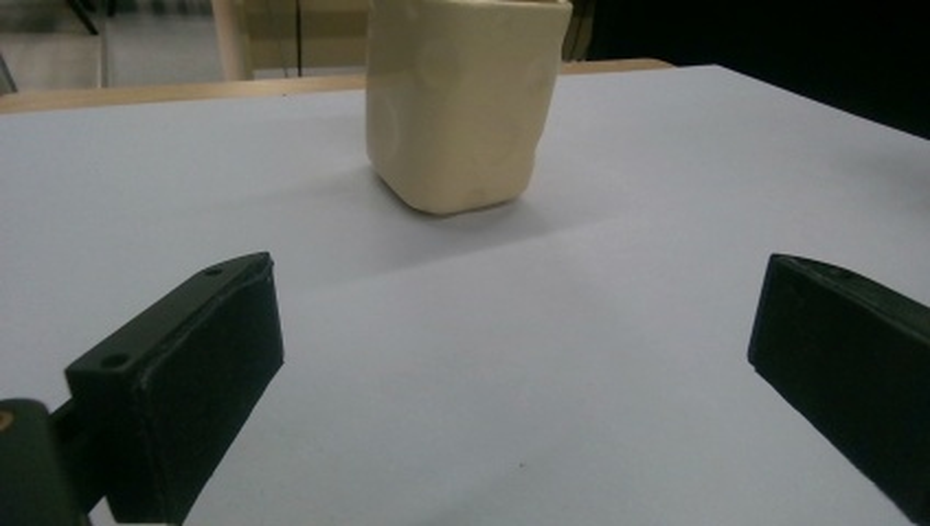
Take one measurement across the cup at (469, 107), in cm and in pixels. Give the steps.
Real span: about 10.0 cm
Endpoints: (367, 107), (549, 107)
Span in the image = 549 - 367 = 182 px
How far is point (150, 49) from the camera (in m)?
2.467
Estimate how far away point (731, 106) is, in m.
0.515
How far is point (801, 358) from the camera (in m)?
0.083
